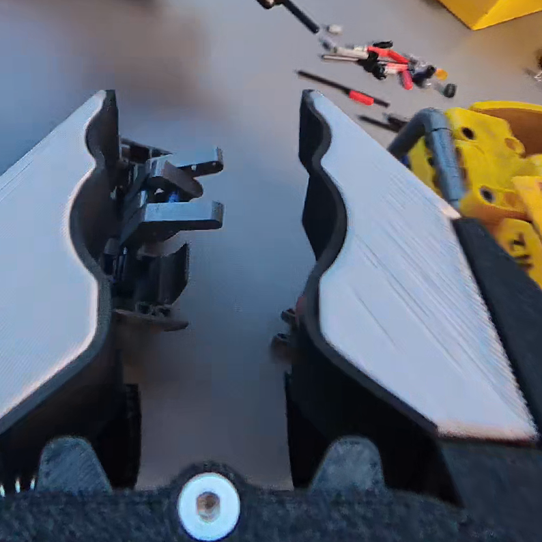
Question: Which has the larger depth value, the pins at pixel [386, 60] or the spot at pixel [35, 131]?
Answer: the pins at pixel [386, 60]

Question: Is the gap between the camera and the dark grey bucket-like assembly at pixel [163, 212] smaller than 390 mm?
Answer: yes

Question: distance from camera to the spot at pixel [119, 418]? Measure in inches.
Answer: around 8.7 in

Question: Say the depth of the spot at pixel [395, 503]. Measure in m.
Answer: around 0.059 m

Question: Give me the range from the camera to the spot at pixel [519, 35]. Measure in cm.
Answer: around 45.9 cm

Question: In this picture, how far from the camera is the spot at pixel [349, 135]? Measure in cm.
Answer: around 11.2 cm

